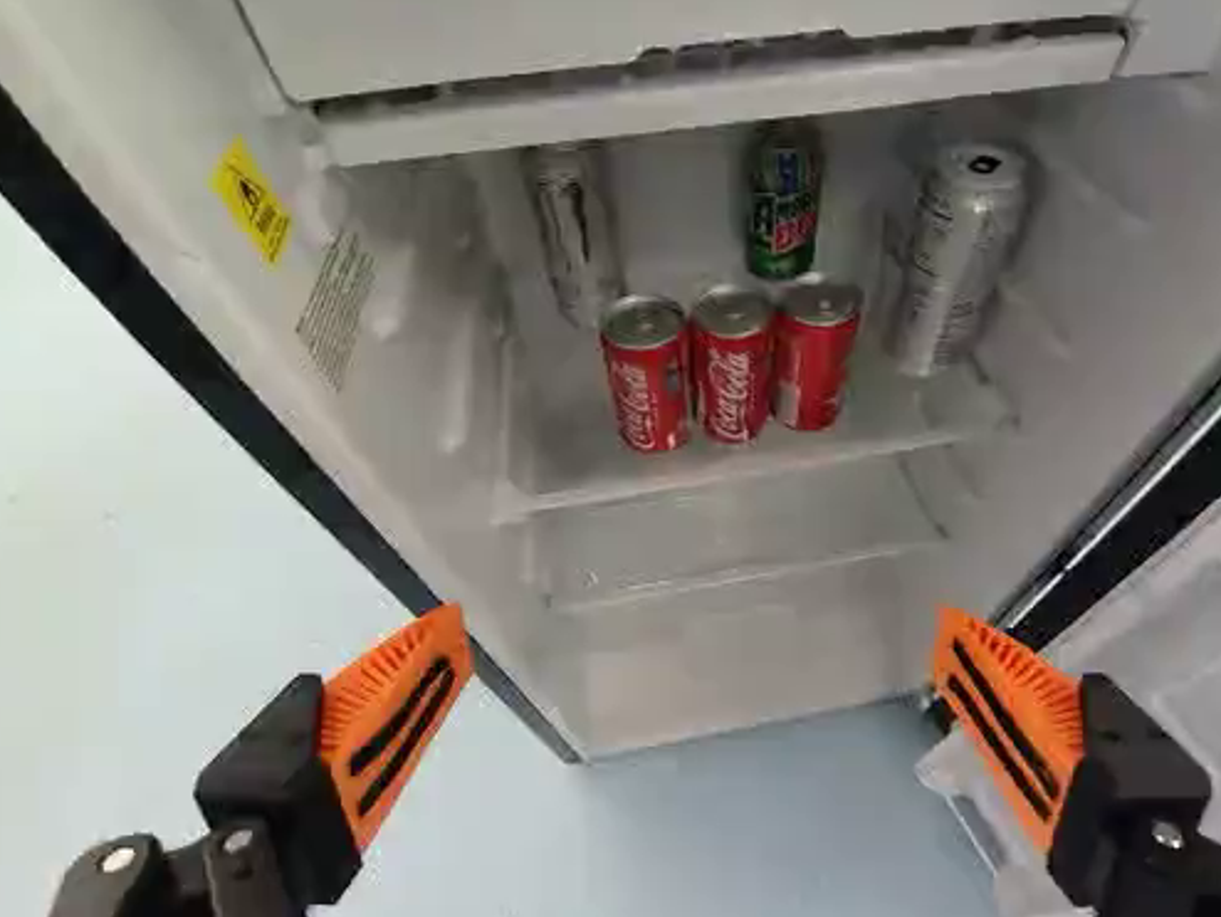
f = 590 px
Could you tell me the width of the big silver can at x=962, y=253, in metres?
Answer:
0.071 m
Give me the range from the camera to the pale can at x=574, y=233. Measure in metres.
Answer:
0.455 m
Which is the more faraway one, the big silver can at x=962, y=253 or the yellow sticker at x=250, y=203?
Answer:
the big silver can
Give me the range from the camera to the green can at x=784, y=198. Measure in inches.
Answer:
19.4 in
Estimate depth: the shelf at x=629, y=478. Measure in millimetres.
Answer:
430 mm
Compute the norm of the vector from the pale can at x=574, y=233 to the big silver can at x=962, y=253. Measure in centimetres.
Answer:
28.2 cm
